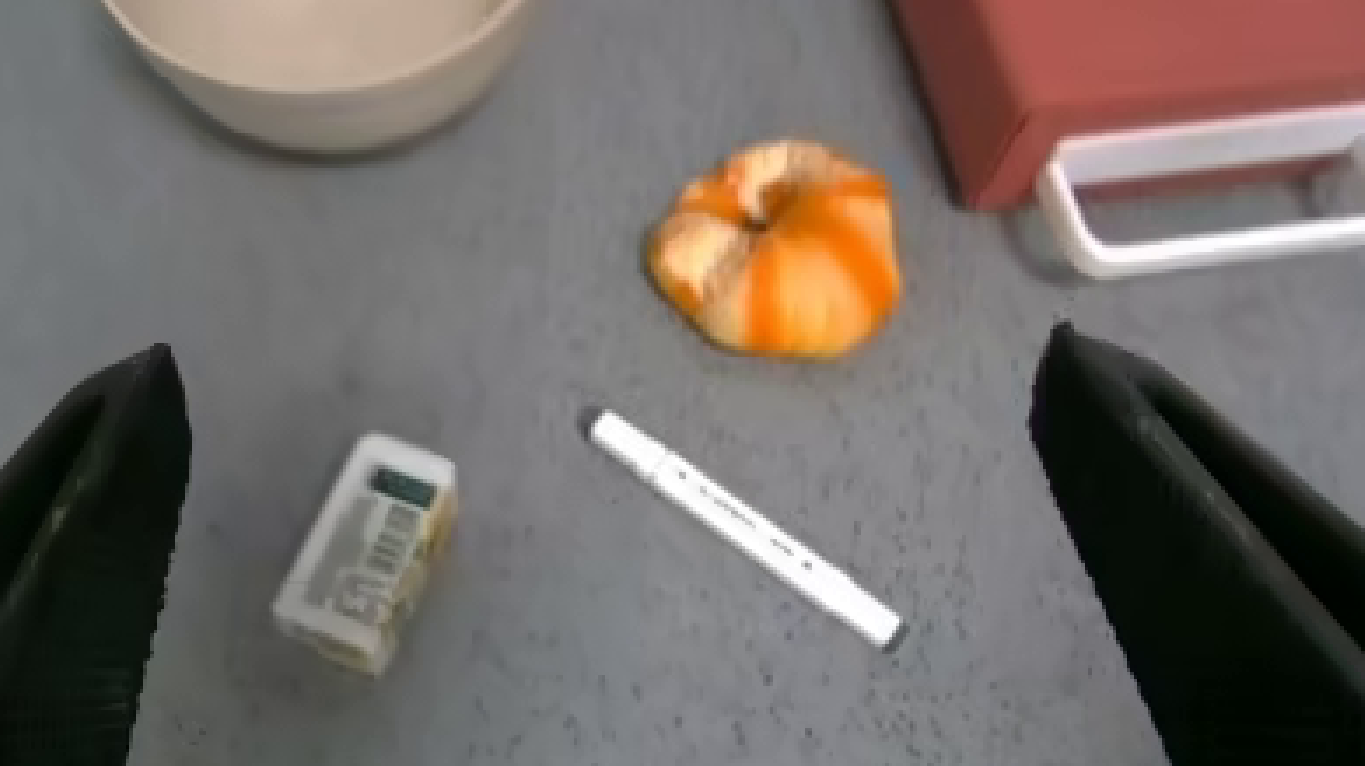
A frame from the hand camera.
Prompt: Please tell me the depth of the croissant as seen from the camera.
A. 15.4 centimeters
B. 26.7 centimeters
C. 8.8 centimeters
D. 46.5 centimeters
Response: D.

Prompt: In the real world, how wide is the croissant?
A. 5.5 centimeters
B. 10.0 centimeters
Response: B.

